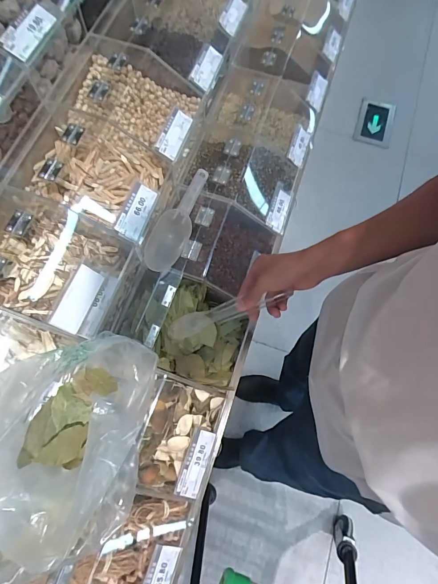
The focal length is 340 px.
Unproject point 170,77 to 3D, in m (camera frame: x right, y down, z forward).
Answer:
(-0.090, -0.398, 0.624)

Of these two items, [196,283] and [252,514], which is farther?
[252,514]

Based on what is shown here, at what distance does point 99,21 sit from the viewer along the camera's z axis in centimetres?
59.4

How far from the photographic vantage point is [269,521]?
4.023ft

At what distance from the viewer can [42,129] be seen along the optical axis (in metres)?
0.559

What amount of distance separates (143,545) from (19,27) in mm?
776

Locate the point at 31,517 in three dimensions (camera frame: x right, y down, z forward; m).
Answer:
(-0.177, 0.212, 0.316)

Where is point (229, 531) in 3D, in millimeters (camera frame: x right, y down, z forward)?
(39, 853, 1195)

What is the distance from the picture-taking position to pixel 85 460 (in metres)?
0.333

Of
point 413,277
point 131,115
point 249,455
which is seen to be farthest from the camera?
point 249,455

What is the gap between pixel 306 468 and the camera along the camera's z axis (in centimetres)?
57.0

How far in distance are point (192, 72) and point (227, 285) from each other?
0.399 meters

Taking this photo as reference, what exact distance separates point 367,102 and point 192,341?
1929 millimetres

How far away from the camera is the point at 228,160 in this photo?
2.187ft

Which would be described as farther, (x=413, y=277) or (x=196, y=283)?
(x=196, y=283)

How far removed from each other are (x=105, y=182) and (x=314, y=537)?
4.481 feet

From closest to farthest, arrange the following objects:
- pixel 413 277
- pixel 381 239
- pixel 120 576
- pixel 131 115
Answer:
pixel 413 277 < pixel 381 239 < pixel 120 576 < pixel 131 115

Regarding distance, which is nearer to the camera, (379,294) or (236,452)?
(379,294)

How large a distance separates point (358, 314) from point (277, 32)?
2.327ft

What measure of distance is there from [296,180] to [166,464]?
23.77 inches

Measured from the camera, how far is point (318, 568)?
1191 mm

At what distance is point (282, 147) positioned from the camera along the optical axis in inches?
29.40

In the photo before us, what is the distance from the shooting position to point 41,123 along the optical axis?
21.84 inches
